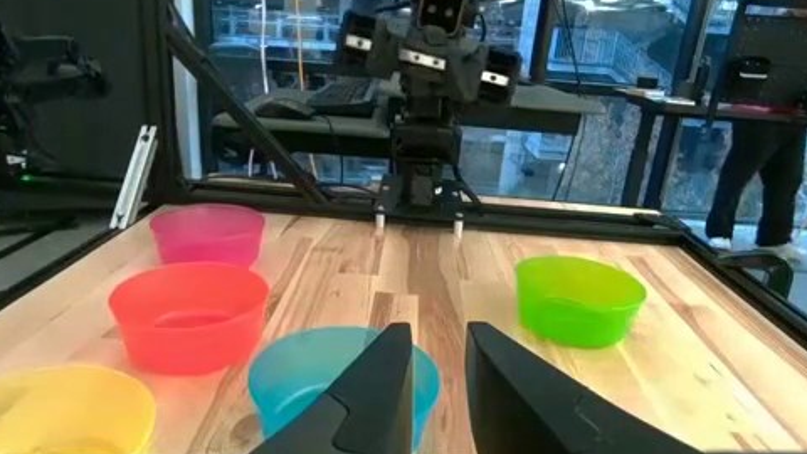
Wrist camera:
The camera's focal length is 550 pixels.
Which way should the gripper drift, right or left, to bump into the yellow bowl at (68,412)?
left
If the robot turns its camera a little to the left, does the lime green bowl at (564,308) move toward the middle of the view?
no
